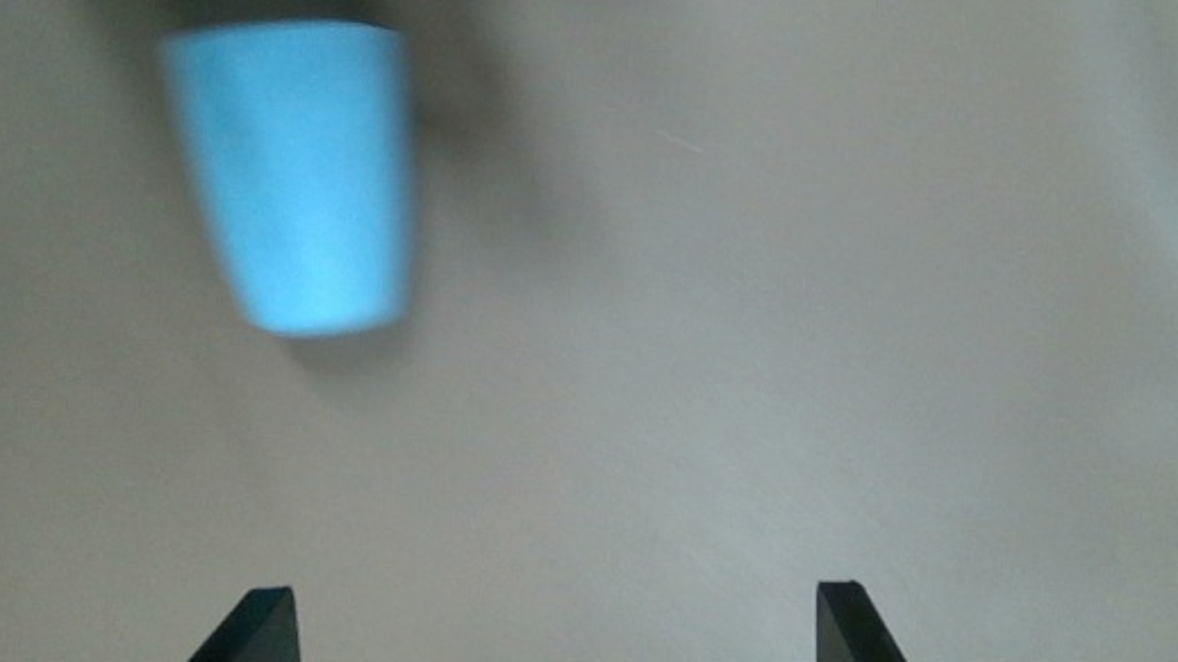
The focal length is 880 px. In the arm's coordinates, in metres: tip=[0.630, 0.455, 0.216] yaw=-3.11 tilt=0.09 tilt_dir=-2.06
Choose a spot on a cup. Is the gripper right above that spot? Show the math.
Cup: at (299, 174)
Going straight down, the gripper lands at: (564, 401)
Gap right in the image: about -0.092 m
Gap up in the image: about 0.093 m
Image right, in the arm's axes = (cos(yaw), sin(yaw)) = (cos(-3.11), sin(-3.11)) = (-1.000, -0.032)
Image up, in the arm's axes = (-sin(yaw), cos(yaw)) = (0.032, -1.000)
Move = gap right * image right + gap up * image up = -0.092 * (-1.000, -0.032) + 0.093 * (0.032, -1.000) = (0.095, -0.090) m
Target = tip + move = (0.630, 0.455) + (0.095, -0.090) = (0.725, 0.365) m
Distance to move = sqrt(0.095^2 + (-0.090)^2) = 0.131 m
Lined up (within 0.02 m)? 0.131 >= 0.02, so no
